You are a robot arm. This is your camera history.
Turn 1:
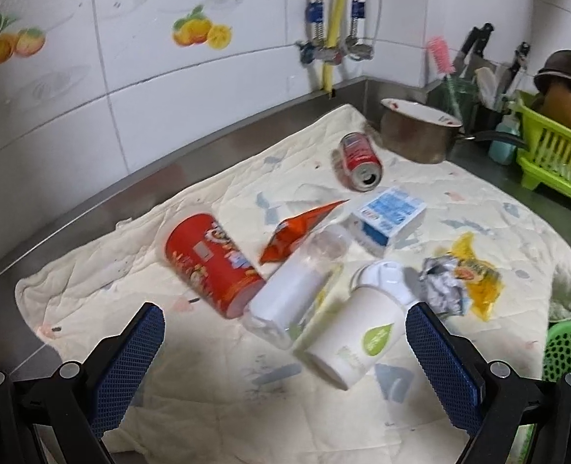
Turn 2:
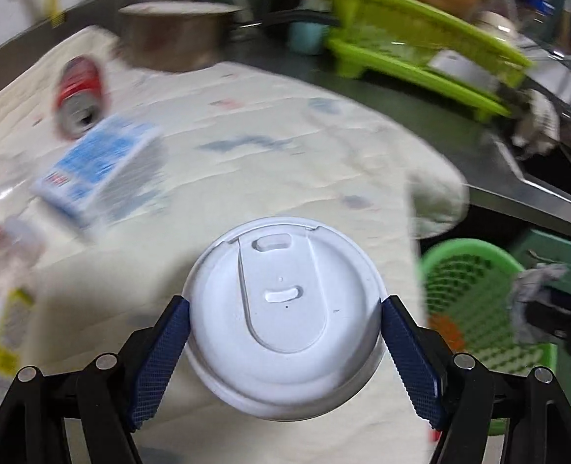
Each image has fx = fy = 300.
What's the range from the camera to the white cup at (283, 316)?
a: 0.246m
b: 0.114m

b

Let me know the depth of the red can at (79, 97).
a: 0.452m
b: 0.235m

b

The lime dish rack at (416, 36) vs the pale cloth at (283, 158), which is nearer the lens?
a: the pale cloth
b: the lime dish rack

a

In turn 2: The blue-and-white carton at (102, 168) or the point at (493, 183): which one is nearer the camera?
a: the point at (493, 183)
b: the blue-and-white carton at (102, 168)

b

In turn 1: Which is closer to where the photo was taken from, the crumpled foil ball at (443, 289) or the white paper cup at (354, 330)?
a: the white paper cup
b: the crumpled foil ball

a

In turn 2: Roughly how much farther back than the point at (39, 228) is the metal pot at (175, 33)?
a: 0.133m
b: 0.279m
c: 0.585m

a

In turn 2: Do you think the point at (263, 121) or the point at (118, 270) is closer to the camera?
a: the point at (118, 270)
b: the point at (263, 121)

a

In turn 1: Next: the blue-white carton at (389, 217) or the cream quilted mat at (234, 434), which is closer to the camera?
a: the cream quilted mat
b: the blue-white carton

a

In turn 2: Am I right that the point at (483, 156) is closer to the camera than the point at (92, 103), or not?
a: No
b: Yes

a

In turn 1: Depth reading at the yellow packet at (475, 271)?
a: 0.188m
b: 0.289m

b

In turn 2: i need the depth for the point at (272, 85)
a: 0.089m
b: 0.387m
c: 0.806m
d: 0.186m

b

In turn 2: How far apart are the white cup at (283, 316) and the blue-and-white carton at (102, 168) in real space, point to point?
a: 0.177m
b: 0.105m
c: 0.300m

a

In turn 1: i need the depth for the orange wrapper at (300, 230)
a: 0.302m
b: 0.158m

a

